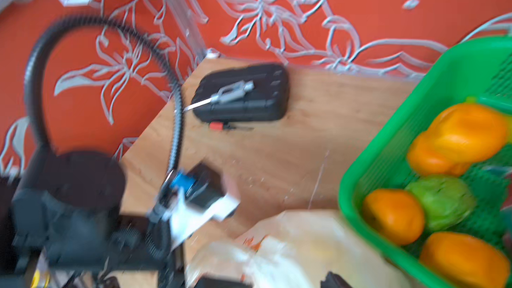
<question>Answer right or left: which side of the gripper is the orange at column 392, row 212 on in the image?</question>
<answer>right</answer>
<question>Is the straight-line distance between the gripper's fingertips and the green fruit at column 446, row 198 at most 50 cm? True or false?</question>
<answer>True.</answer>
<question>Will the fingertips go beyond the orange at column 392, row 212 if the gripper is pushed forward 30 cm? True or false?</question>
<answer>True.</answer>
